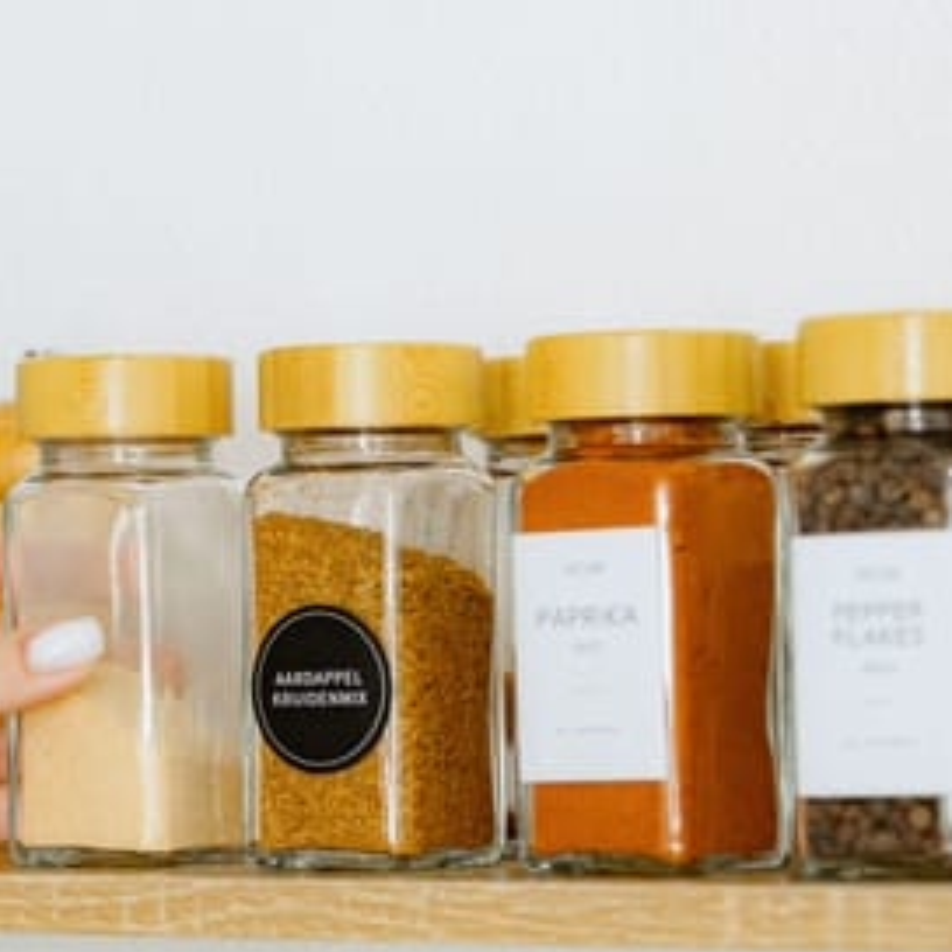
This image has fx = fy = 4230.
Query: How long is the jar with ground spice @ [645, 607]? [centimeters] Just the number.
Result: 10.1
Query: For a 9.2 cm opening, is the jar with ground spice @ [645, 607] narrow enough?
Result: Yes.
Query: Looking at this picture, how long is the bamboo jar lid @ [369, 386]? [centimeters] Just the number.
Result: 4.3
